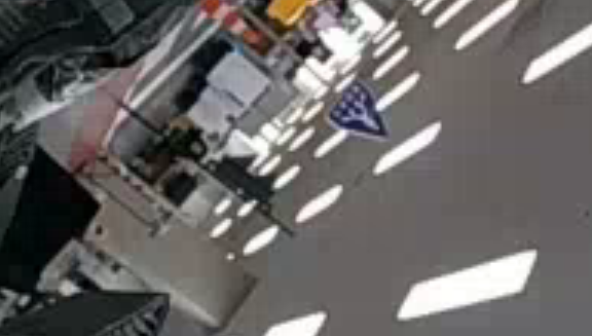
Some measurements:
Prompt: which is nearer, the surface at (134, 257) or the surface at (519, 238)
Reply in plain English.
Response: The closer one is the surface at (519, 238).

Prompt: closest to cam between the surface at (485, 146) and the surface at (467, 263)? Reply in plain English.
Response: The surface at (467, 263) is nearer.

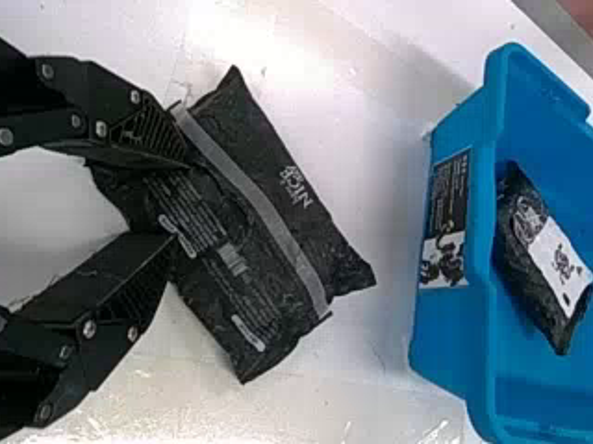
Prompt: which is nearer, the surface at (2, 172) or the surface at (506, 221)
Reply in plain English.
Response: The closer one is the surface at (2, 172).

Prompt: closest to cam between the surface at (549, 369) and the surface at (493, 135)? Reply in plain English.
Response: The surface at (493, 135) is nearer.

